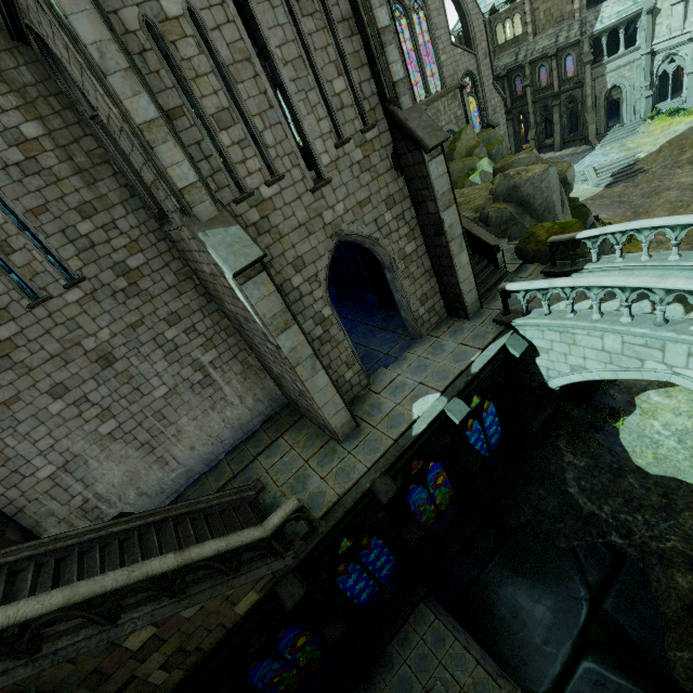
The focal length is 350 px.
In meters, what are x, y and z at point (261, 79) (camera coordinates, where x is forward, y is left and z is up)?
(8.09, 1.98, 6.23)

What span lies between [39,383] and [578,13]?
158 feet

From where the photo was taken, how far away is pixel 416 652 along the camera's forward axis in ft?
36.2

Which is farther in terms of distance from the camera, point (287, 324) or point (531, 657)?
point (531, 657)

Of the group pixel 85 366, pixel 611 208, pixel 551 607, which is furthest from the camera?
pixel 611 208

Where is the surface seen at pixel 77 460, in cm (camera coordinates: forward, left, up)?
(1028, 798, -339)

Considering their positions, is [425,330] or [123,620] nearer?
[123,620]

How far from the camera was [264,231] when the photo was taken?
8.95 metres

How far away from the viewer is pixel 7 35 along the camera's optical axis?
798cm

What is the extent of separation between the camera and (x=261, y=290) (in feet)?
26.8

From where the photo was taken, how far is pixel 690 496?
1126cm

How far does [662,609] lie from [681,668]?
4.23ft

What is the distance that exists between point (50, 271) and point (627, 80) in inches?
1871

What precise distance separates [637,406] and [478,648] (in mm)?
10906

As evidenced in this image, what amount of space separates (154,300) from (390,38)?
390 inches

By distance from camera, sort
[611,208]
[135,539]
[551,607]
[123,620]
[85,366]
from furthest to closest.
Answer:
[611,208] → [551,607] → [85,366] → [135,539] → [123,620]

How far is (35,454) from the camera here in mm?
9750

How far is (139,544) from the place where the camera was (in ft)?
27.1

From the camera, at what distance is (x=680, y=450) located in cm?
1230

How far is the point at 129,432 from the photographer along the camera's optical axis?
10891 mm

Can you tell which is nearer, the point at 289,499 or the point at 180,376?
the point at 289,499

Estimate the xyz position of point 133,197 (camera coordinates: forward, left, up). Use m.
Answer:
(10.00, 6.14, 4.30)

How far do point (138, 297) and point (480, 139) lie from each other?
107 ft
